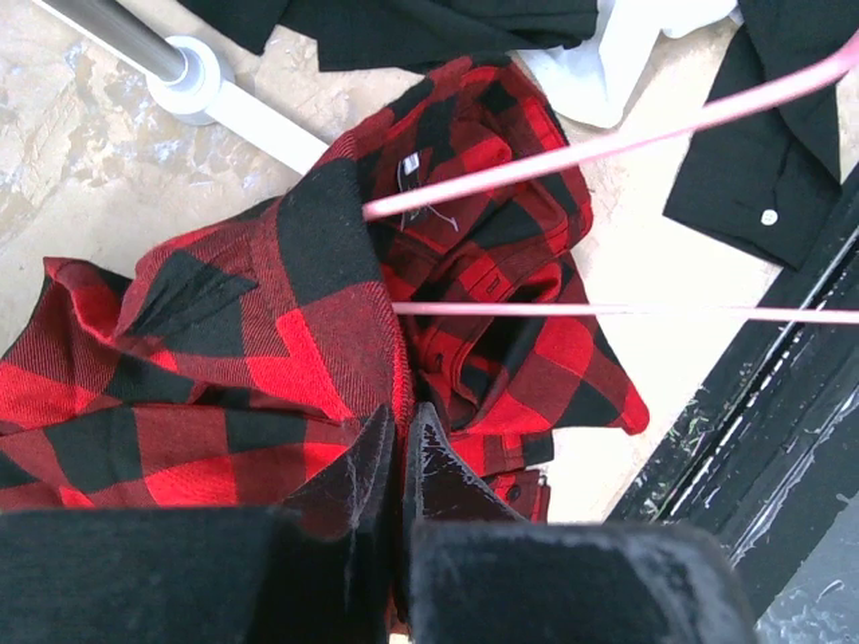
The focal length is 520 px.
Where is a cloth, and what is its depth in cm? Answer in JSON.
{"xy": [192, 356], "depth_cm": 19.6}
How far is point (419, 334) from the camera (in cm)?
27.0
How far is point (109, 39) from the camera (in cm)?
29.8
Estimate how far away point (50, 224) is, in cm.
41.5
